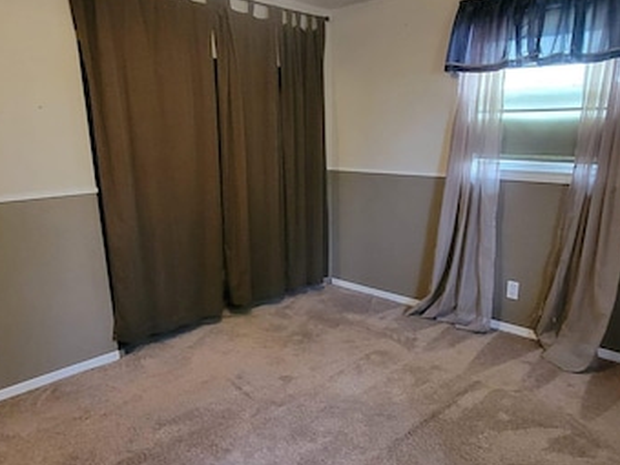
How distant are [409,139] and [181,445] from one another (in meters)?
2.53

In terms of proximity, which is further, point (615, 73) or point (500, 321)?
point (500, 321)

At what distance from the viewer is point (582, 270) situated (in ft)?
8.27

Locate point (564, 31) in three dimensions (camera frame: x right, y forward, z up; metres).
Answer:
(1.42, 2.48, 1.11)

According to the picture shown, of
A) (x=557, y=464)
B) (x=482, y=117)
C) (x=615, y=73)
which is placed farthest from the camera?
(x=482, y=117)

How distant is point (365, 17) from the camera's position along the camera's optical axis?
349 centimetres

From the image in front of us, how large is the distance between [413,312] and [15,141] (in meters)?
2.67

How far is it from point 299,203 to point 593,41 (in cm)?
220

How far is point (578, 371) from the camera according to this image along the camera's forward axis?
96.3 inches

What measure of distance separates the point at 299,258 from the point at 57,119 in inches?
78.3

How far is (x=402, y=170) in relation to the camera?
11.4ft

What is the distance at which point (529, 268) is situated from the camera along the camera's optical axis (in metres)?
2.86

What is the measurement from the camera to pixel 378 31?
3435mm

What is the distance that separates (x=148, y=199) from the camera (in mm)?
2796

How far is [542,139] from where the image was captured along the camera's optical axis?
2773 mm

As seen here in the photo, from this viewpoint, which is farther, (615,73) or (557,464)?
(615,73)

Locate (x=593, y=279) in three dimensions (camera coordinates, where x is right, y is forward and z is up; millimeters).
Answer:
(1616, 2493, -273)

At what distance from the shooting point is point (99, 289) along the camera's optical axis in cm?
268

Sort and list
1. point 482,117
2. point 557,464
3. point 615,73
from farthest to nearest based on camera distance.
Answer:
point 482,117, point 615,73, point 557,464

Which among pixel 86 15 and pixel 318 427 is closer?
pixel 318 427

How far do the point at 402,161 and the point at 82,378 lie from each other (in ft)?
8.45

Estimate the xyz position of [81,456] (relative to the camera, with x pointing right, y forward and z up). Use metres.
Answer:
(-0.96, 1.91, -0.95)

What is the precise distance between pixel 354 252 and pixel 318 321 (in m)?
0.87
